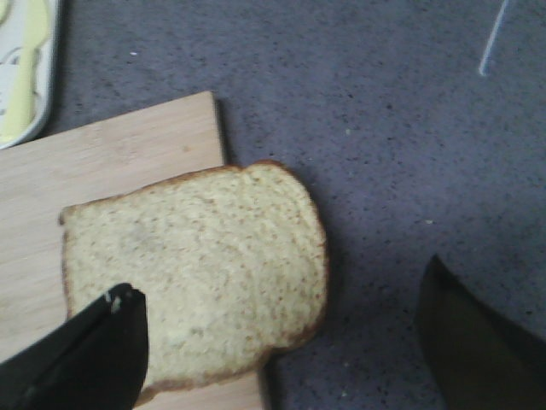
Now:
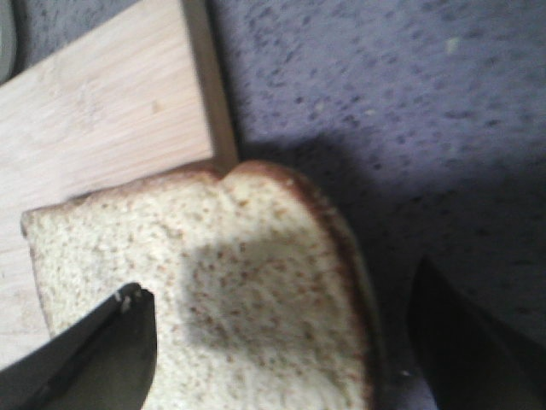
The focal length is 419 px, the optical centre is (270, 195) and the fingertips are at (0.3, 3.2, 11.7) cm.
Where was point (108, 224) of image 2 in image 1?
[154, 202]
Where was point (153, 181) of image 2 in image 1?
[198, 173]
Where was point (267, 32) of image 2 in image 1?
[254, 123]
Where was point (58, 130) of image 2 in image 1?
[92, 166]
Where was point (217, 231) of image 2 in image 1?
[239, 195]
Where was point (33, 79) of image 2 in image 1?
[76, 135]
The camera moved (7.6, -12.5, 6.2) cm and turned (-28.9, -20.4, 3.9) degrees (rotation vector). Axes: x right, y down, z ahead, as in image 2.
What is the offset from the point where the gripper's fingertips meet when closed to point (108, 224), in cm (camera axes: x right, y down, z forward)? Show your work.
In image 1: (154, 202)
Lens distortion: small
Corrected for the turn = (154, 202) rotated by (28.9, 20.4, -3.9) degrees = (297, -22)
Shift in y = -22 − 224 = -246 px
Pixels from centre = -22 − 195 = -217 px
Depth = (focal length × move down − pixels from centre × move ahead) ÷ shift = (419 × (-12.5) − (-217) × 6.2) ÷ (-246) = (-5237.5 − (-1345.4)) ÷ (-246) = -3892.1 ÷ (-246) = 15.8 cm
Right of the camera = (x − centre x) × depth ÷ focal length = (108 − 270) × 15.8 ÷ 419 = -6.1 cm
Down from the camera = (y − centre y) × depth ÷ focal length = (224 − 195) × 15.8 ÷ 419 = 1.1 cm
Offset = (right, down, depth) − fingertips = (-6.1, 1.1, 15.8) − (0.3, 3.2, 11.7) = (-6.4, -2.1, 4.1) cm
Between the fingers? no
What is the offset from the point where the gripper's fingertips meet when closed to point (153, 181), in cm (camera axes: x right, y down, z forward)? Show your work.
In image 1: (198, 173)
Lens distortion: small
Corrected for the turn = (198, 173) rotated by (28.9, 20.4, -3.9) degrees = (343, -68)
Shift in y = -68 − 181 = -249 px
Pixels from centre = -68 − 195 = -263 px
Depth = (focal length × move down − pixels from centre × move ahead) ÷ shift = (419 × (-12.5) − (-263) × 6.2) ÷ (-249) = (-5237.5 − (-1630.6)) ÷ (-249) = -3606.9 ÷ (-249) = 14.5 cm
Right of the camera = (x − centre x) × depth ÷ focal length = (153 − 270) × 14.5 ÷ 419 = -4.0 cm
Down from the camera = (y − centre y) × depth ÷ focal length = (181 − 195) × 14.5 ÷ 419 = -0.5 cm
Offset = (right, down, depth) − fingertips = (-4.0, -0.5, 14.5) − (0.3, 3.2, 11.7) = (-4.3, -3.7, 2.8) cm
Between the fingers? no
